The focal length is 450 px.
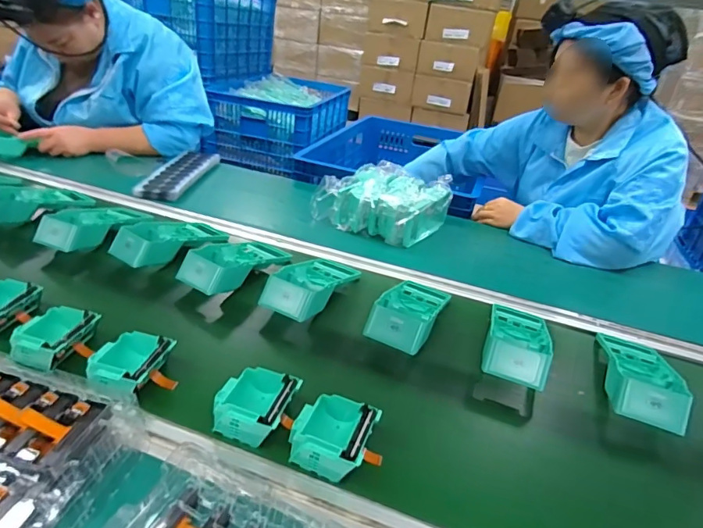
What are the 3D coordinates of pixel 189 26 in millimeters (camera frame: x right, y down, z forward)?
(-688, -1010, 1901)

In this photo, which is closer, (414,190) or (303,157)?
(414,190)

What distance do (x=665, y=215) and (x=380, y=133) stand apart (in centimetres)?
109.2

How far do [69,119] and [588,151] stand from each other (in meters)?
1.276

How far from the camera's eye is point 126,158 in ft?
3.473

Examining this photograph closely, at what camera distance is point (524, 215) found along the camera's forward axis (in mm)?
1015

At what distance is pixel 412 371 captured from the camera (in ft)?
1.970

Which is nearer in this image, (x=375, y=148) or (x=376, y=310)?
(x=376, y=310)

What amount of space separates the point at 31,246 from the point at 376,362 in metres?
0.618

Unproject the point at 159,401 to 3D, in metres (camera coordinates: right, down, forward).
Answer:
(-0.216, 0.154, 0.504)

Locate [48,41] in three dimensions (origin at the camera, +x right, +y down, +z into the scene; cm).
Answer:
(-69.9, -51.2, 103.0)

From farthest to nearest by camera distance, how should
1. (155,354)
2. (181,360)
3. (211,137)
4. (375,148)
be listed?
(211,137) > (375,148) > (181,360) > (155,354)

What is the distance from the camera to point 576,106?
3.240ft

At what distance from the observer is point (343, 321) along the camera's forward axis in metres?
0.662

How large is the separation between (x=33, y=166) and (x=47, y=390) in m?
0.874

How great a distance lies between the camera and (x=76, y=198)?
897 millimetres

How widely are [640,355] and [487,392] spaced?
0.264 m

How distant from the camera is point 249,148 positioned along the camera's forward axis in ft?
6.430

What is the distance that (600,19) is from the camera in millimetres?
876

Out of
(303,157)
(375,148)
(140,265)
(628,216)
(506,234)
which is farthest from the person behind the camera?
(375,148)

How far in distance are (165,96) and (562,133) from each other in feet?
3.284

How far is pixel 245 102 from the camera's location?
1.896 metres

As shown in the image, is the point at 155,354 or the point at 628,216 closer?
the point at 155,354
